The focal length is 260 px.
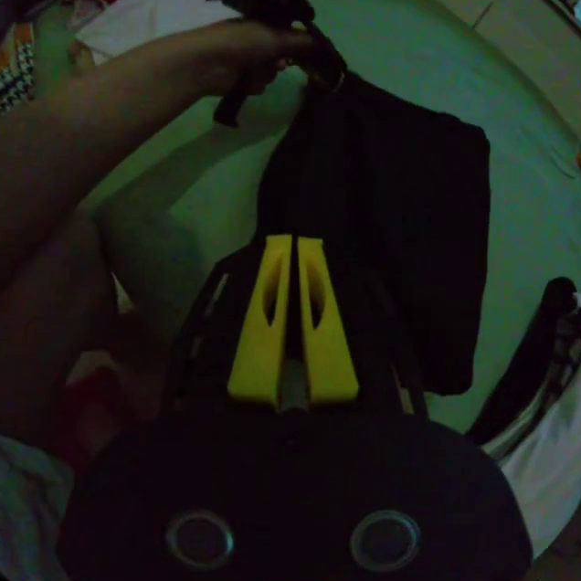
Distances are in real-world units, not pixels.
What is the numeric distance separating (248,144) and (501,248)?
0.482m

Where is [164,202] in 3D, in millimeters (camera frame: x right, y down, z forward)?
(-176, -116, 317)

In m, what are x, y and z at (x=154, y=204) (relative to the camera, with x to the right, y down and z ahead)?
(-0.191, -0.113, 0.315)

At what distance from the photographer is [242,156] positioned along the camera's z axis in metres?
0.336

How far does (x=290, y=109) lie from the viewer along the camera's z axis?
356 millimetres

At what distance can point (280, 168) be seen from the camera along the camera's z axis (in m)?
0.328

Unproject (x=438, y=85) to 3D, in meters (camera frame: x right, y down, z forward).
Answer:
(0.376, -0.499, 0.438)

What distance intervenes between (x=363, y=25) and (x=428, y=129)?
48.1 cm

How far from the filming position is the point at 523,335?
350 millimetres

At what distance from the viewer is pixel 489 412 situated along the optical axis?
0.307m

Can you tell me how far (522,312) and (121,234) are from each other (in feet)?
2.206

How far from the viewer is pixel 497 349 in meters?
0.339

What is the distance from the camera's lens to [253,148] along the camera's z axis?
1.114 ft

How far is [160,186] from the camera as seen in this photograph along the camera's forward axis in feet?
1.044

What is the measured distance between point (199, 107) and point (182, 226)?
218 mm

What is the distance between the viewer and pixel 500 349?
340 millimetres

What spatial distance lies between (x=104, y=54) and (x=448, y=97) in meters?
0.785

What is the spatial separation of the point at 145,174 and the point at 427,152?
45.3 cm
